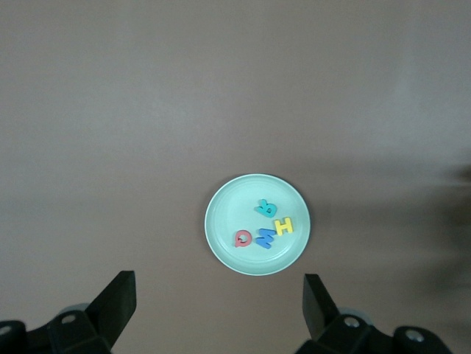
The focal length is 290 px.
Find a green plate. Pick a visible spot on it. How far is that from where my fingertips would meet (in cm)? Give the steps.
Where the fingertips would meet: at (219, 288), depth: about 16.4 cm
Green plate: at (238, 208), depth: about 56.1 cm
Forward = object depth - fingertip depth = 56.1 - 16.4 = 39.7 cm
Right of the fingertips: about 1.1 cm
Down from the fingertips: about -0.7 cm
Distance = sqrt(forward^2 + right^2 + down^2) = sqrt(39.7^2 + 1.1^2 + (-0.7)^2) = 39.7 cm
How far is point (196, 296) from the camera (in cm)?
59.4
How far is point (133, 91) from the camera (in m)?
0.54
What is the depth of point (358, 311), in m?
0.58
